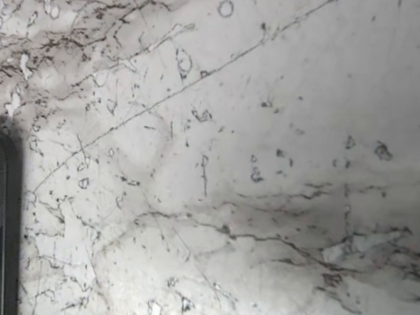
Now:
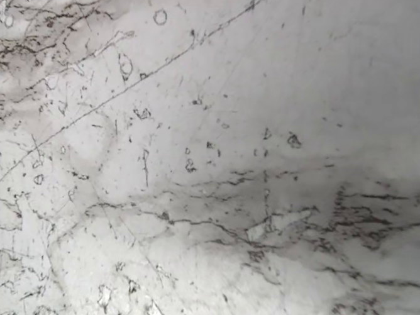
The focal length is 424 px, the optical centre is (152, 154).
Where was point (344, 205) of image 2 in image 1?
out of view
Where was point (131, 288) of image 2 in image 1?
[185, 306]
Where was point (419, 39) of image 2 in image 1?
out of view
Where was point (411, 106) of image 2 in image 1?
out of view
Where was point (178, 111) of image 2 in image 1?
[244, 114]
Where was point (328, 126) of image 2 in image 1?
out of view
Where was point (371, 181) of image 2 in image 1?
out of view
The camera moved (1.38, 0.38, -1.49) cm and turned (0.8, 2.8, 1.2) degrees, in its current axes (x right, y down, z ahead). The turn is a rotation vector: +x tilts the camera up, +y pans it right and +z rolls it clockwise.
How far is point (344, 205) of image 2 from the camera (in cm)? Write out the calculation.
Match in image 1: out of view, so can't triangulate
Depth by eye ≈ 13.7 cm
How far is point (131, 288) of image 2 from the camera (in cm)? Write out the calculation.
Match in image 1: (185, 306)
Lens distortion: small, but non-square pixels can throw off triangulation
Depth by eye ≈ 17.1 cm
